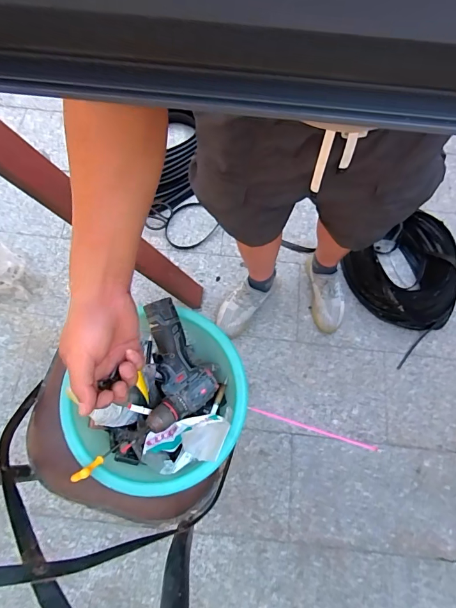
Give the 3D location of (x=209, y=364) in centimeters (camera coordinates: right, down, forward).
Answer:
(-3.7, 12.3, 75.2)

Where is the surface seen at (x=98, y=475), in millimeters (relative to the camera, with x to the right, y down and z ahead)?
(-215, 284, 619)

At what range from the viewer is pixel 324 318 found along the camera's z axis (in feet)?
4.12

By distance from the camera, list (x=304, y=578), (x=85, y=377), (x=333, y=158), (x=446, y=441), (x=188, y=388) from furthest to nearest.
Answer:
1. (x=446, y=441)
2. (x=304, y=578)
3. (x=188, y=388)
4. (x=333, y=158)
5. (x=85, y=377)

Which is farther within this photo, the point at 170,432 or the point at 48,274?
the point at 48,274

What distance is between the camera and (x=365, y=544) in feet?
3.52

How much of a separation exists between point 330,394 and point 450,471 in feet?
1.36

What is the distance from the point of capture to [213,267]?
134.7 cm

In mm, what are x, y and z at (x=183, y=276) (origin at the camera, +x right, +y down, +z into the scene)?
(-149, -93, 1253)

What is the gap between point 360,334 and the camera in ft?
4.16

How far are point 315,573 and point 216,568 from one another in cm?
28.0

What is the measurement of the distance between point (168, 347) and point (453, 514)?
1045mm

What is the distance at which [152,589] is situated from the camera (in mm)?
1021

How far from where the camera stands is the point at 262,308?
1.28m

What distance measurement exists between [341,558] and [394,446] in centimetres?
35.6

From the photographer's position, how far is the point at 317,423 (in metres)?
1.18

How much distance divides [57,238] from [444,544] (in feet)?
5.15

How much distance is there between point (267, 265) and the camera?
43.13 inches

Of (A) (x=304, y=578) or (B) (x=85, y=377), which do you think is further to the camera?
(A) (x=304, y=578)

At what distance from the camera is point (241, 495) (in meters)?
1.12

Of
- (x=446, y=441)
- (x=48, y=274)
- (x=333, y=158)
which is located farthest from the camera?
(x=48, y=274)

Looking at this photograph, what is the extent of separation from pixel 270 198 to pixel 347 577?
1.05m

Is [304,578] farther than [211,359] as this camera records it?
Yes
